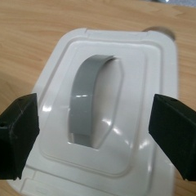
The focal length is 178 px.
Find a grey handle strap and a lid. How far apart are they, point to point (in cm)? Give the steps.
Grey handle strap: at (87, 98), depth ~ 17.0 cm
Lid: at (116, 107), depth ~ 20.5 cm
Offset in the image plane ~ 3.7 cm
Depth offset = 20.5 - 17.0 = 3.5 cm
Distance = sqrt(offset in the image plane**2 + depth offset**2) = sqrt(3.7**2 + 3.5**2) = 5.1 cm
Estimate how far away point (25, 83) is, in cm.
25.5
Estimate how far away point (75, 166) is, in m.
0.181
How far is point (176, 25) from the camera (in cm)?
26.2
